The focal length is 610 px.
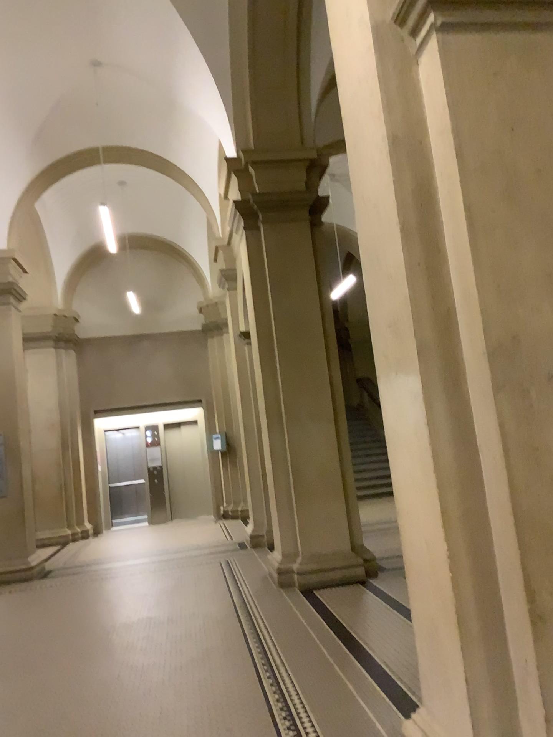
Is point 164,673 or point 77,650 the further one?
point 77,650

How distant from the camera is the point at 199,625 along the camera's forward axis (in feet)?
16.2

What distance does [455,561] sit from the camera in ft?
7.56

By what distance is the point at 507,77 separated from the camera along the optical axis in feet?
7.92

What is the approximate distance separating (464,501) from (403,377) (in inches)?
21.0

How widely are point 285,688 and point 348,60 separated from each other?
3494 millimetres

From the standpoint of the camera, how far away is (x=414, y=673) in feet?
11.0

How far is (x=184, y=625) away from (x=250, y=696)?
1.39m

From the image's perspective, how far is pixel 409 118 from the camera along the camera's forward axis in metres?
2.52

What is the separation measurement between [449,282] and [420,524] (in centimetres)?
100

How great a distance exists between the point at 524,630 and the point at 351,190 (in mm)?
1948

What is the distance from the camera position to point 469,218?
2311 millimetres

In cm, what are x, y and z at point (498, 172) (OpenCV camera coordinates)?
(85, -72, 234)

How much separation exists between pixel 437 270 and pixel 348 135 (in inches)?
32.9

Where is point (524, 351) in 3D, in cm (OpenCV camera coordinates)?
(89, -3, 218)

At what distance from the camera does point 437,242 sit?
246 centimetres

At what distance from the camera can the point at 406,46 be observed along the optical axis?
2520 mm

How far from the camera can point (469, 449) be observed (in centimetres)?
231

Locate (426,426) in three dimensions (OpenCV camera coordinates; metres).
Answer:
(0.60, 0.26, 2.44)
